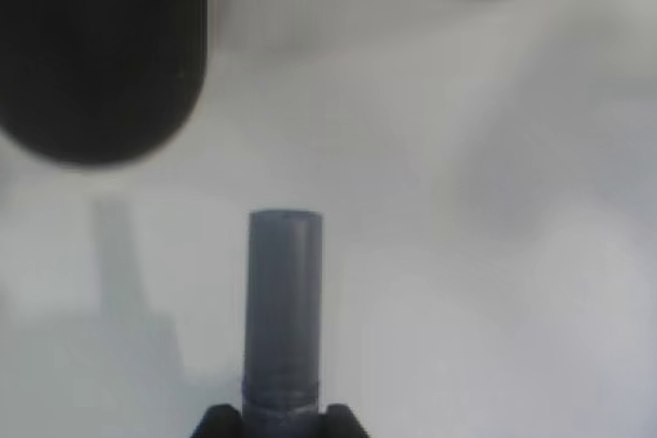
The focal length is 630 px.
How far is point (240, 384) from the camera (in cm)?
20.4
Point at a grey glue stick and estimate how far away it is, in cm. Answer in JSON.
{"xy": [281, 317], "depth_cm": 10.4}
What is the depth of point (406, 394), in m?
0.208
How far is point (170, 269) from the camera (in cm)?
20.6
